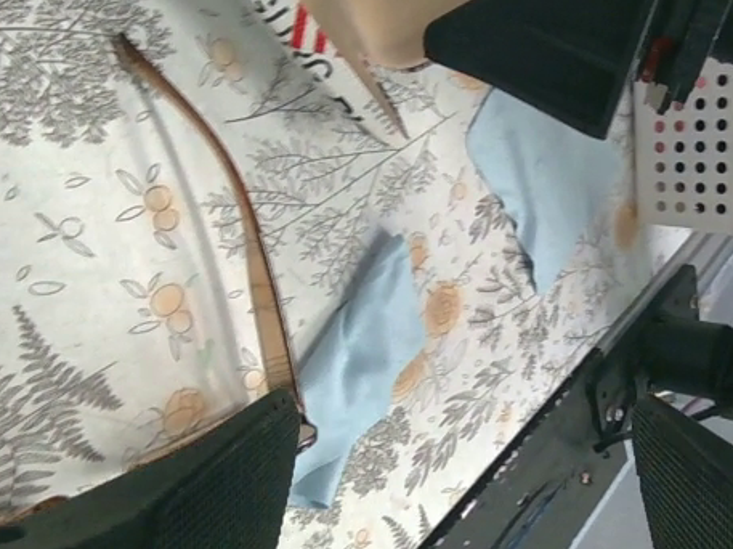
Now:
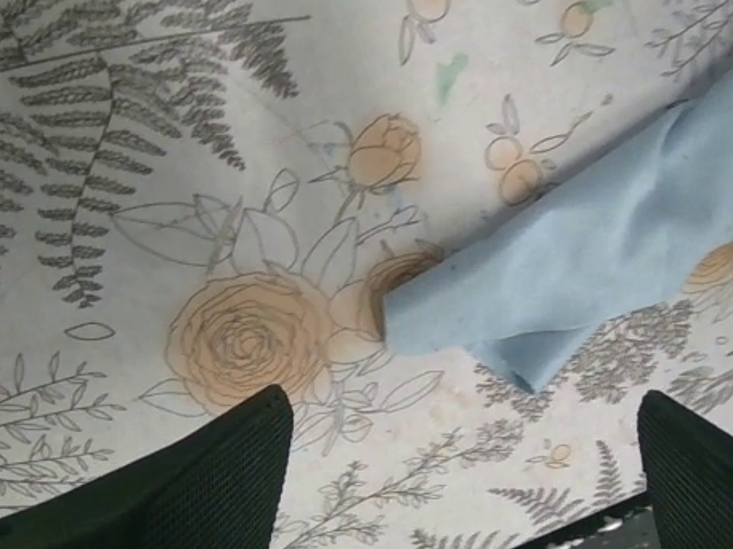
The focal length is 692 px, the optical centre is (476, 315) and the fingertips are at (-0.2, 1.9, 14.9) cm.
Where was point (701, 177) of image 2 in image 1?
[373, 342]
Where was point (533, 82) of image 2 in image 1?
[255, 334]
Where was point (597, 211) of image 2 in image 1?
[320, 386]
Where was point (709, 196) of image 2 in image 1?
[382, 350]
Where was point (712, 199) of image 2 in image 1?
[384, 351]
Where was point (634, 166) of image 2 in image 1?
[332, 352]
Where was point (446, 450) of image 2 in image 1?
out of view
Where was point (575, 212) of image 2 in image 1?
[308, 393]
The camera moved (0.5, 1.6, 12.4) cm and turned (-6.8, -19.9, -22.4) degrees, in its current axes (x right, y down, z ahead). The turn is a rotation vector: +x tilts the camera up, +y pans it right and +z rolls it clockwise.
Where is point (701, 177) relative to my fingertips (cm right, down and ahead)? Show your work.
Match in image 1: (373, 342)
Lens distortion: small
Corrected for the turn = (373, 342) rotated by (6.8, 19.9, 22.4) degrees = (624, 266)
Parallax in y = 266 - 177 = 89 px
Pixels from centre = 266 - 315 = -49 px
Depth = (focal length · move down - pixels from centre · move ahead) / parallax = (692 · 1.6 - (-49) · 12.4) / 89 = (1107.2 - (-607.6)) / 89 = 1714.8 / 89 = 19.3 cm
Right of the camera = (x - centre x) · depth / focal length = (701 - 476) · 19.3 / 692 = 6.3 cm
Down from the camera = (y - centre y) · depth / focal length = (177 - 315) · 19.3 / 692 = -3.8 cm
From the fingertips = (right, down, depth) - fingertips = (6.3, -3.8, 19.3) - (-0.2, 1.9, 14.9) = (6.5, -5.7, 4.4) cm
Is that point where the fingertips would close? no
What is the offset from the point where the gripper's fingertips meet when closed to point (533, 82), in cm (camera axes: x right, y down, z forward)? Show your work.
Match in image 1: (255, 334)
Lens distortion: small
Corrected for the turn = (255, 334) rotated by (6.8, 19.9, 22.4) degrees = (521, 217)
Parallax in y = 217 - 82 = 135 px
Pixels from centre = 217 - 315 = -98 px
Depth = (focal length · move down - pixels from centre · move ahead) / parallax = (692 · 1.6 - (-98) · 12.4) / 135 = (1107.2 - (-1215.2)) / 135 = 2322.4 / 135 = 17.2 cm
Right of the camera = (x - centre x) · depth / focal length = (533 - 476) · 17.2 / 692 = 1.4 cm
Down from the camera = (y - centre y) · depth / focal length = (82 - 315) · 17.2 / 692 = -5.8 cm
From the fingertips = (right, down, depth) - fingertips = (1.4, -5.8, 17.2) - (-0.2, 1.9, 14.9) = (1.6, -7.7, 2.3) cm
Is that point where the fingertips would close? no
